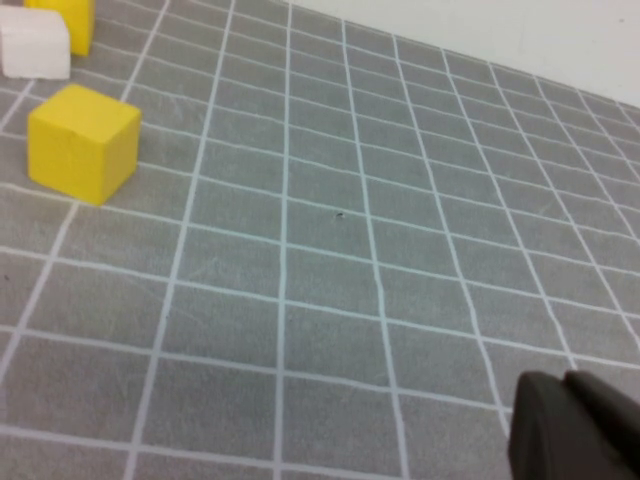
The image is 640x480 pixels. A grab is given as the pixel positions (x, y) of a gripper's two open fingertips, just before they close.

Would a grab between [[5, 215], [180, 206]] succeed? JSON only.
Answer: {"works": false, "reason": "slips"}

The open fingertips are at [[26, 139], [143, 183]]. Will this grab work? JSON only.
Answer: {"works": true}

